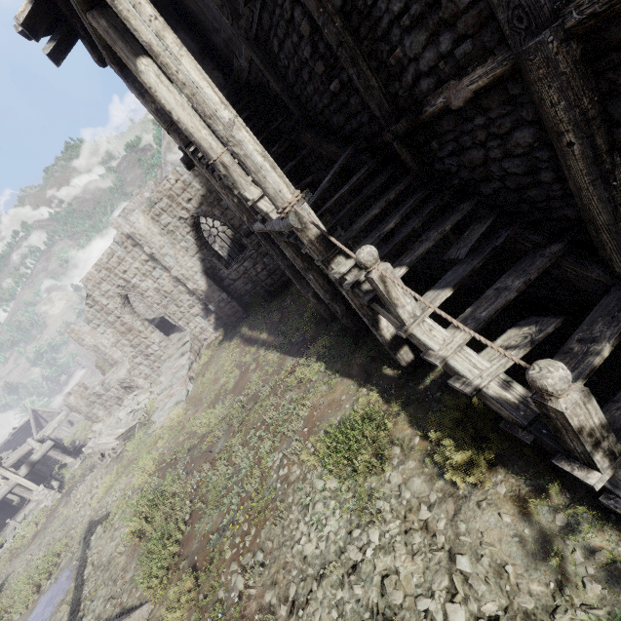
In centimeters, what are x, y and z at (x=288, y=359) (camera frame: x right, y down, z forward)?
(-82, 179, 1140)

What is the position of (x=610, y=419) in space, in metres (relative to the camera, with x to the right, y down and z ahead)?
(2.96, 1.08, 3.07)

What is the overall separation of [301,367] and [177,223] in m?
10.8

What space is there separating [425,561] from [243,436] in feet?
20.3

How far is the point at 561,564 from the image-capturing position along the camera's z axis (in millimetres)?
3005

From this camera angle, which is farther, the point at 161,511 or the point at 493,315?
the point at 161,511

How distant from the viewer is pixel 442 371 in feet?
18.7

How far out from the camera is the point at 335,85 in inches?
207

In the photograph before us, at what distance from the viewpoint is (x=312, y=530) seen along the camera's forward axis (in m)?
5.12

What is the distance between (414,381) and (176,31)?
394 inches

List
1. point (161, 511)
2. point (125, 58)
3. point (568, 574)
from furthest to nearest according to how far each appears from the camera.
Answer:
1. point (161, 511)
2. point (125, 58)
3. point (568, 574)

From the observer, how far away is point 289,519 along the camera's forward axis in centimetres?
567

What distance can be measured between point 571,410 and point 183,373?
16.7m

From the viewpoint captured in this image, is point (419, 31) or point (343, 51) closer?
point (419, 31)

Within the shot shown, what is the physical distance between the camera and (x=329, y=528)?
4.96 meters

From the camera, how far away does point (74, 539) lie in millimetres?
12134

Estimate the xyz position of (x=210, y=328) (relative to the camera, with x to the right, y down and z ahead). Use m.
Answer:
(-5.96, 1.06, 18.54)

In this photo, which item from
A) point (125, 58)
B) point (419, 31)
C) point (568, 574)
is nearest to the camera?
point (568, 574)

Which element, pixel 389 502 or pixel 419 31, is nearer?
pixel 419 31

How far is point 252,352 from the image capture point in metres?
14.1

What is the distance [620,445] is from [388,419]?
3.28m

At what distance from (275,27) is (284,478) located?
28.0 ft

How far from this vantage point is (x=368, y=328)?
331 inches
